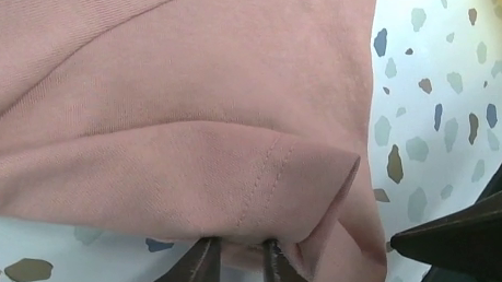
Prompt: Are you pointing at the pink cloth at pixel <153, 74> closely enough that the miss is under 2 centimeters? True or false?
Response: false

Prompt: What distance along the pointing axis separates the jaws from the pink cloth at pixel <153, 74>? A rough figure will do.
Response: 5 centimeters forward.

